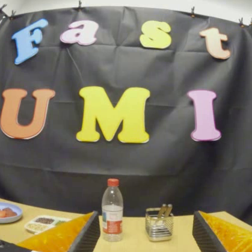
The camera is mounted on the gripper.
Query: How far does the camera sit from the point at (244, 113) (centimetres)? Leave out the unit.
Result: 94.9
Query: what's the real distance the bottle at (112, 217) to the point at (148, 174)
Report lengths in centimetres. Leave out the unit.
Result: 43.6
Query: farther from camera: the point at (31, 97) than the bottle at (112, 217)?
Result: Yes
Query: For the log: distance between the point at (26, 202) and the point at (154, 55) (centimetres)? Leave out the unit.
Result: 117.1
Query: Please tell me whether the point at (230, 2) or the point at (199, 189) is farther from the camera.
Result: point at (230, 2)
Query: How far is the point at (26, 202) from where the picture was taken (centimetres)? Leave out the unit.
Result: 84.2
